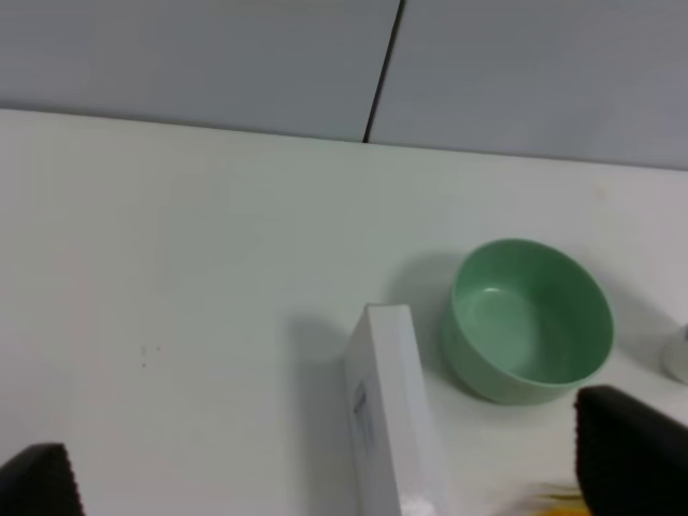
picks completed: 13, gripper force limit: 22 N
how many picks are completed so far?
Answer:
13 picks have been completed so far.
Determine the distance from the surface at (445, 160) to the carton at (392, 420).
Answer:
0.300 meters
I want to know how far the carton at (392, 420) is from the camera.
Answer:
0.364 meters
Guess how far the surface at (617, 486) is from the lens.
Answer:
0.106 meters
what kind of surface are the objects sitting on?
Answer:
a plain white tabletop
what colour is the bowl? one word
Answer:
Green
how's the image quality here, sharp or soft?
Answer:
It's a bit soft and low-detail, but the main objects are still easy to make out.
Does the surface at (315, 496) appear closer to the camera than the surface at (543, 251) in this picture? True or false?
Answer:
True
